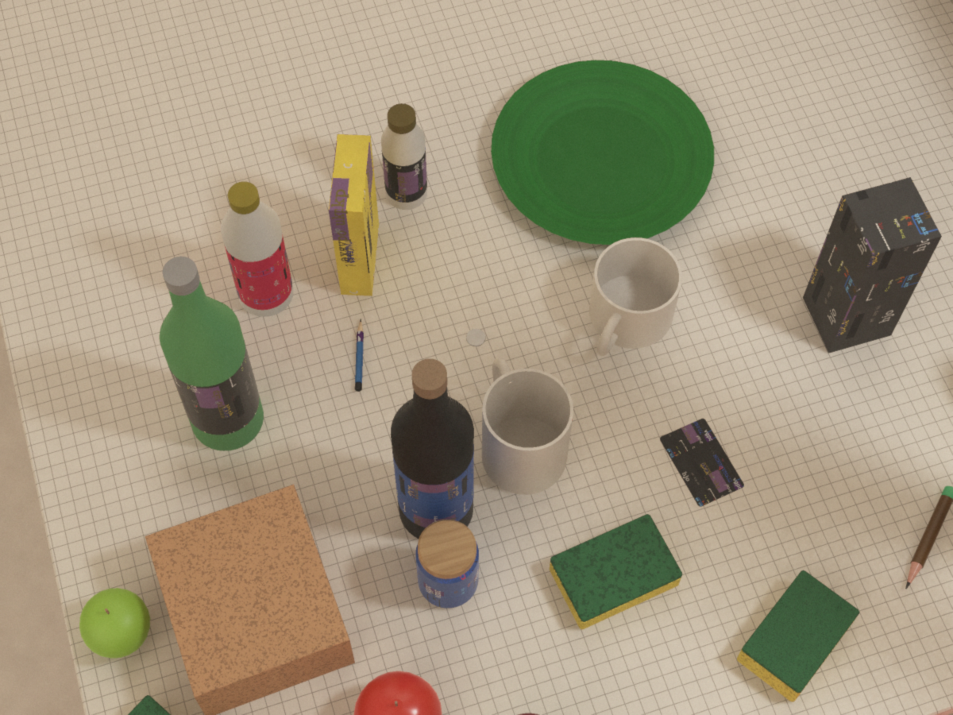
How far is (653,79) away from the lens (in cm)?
180.2

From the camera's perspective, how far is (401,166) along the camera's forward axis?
5.469ft

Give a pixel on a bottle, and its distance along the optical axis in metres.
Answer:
[209, 361], 1.438 metres

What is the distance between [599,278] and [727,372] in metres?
0.169

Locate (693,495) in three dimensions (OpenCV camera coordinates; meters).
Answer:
(0.221, 0.140, 1.586)

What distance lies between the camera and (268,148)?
1.781 meters

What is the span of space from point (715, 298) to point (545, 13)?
1.416 feet

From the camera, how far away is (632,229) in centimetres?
171.3

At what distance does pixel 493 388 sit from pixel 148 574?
0.391m

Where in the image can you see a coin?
(476, 337)

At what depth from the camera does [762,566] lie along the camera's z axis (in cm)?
155.2

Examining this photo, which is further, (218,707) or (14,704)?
(14,704)

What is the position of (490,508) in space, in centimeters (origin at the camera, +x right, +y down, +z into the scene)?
(1.4, 15.3, 157.9)

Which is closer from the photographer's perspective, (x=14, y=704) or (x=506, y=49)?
(x=506, y=49)

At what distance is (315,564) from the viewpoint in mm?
1470

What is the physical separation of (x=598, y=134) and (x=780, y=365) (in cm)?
34.8

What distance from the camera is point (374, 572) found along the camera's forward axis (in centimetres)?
154.7

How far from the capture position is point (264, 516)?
4.895 feet

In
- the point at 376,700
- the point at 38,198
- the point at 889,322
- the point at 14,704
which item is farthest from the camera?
the point at 14,704
